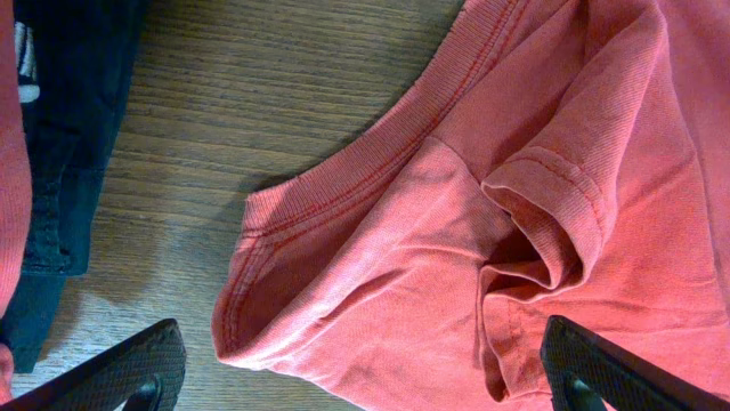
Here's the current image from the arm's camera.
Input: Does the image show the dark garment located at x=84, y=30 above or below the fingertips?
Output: Above
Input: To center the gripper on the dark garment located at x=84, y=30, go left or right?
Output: Left
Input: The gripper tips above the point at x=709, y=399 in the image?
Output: Yes
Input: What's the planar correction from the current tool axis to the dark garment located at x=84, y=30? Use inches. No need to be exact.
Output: Left by 3 in / up by 3 in
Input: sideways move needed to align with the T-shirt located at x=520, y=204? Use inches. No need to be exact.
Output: Right by 2 in
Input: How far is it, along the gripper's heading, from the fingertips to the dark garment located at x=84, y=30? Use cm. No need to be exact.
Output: 5 cm
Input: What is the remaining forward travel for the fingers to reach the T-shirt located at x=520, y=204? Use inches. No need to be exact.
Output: 2 in
